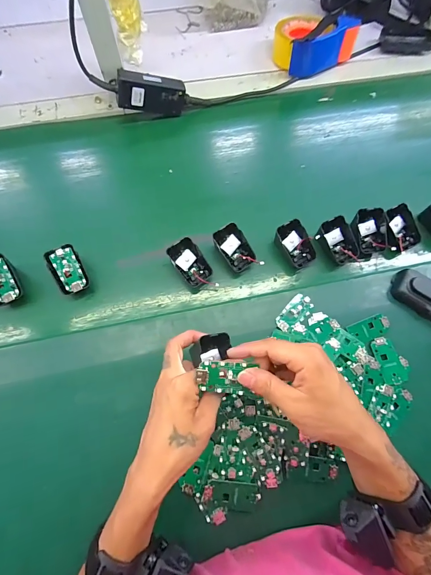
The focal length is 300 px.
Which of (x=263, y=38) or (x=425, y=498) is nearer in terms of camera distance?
(x=425, y=498)

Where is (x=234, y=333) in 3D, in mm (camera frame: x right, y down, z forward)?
(26, 65, 421)

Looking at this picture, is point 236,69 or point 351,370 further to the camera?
point 236,69

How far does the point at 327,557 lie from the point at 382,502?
81 mm

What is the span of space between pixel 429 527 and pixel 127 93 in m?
0.687

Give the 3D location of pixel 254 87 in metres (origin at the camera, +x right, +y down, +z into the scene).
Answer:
(0.077, -0.392, 0.589)

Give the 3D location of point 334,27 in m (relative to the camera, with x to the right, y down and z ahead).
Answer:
(0.229, -0.498, 0.577)

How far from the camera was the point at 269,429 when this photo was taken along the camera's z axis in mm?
376

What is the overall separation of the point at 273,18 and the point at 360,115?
0.324 meters

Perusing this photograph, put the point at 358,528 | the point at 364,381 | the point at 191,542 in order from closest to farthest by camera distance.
the point at 358,528, the point at 191,542, the point at 364,381

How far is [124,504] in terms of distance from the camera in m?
0.272

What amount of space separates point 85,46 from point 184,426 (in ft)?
1.792

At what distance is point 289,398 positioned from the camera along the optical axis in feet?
0.891

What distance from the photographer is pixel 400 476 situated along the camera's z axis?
0.268 metres

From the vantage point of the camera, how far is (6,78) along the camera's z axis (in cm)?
59.7

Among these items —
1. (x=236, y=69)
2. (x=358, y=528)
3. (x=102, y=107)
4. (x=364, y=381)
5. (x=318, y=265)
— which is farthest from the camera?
(x=236, y=69)

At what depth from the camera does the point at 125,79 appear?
49.5cm

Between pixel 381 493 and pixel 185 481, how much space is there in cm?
21.5

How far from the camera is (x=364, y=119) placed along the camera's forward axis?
584 millimetres

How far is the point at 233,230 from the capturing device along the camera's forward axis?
46.0 centimetres

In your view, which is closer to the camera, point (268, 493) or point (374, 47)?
point (268, 493)

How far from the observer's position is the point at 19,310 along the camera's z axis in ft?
1.462

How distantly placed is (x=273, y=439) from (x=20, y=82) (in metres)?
0.775
